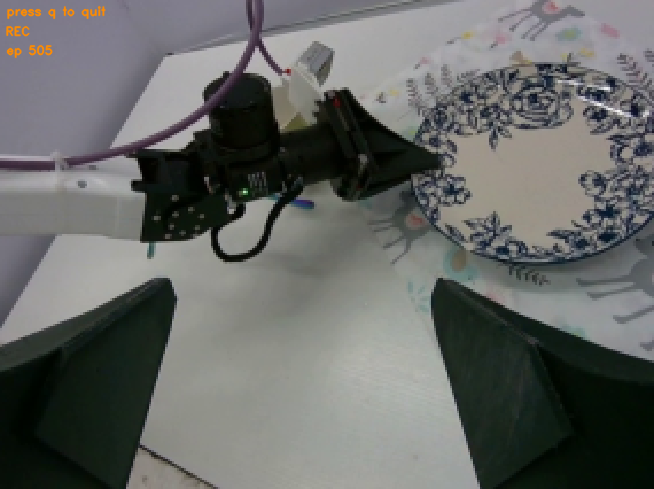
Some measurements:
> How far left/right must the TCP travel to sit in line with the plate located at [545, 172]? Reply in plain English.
The lateral shift required before the jaws line up with the plate located at [545, 172] is 22.8cm to the right.
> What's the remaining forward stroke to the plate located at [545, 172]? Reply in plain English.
The axial distance from the jaws to the plate located at [545, 172] is 22.0cm.
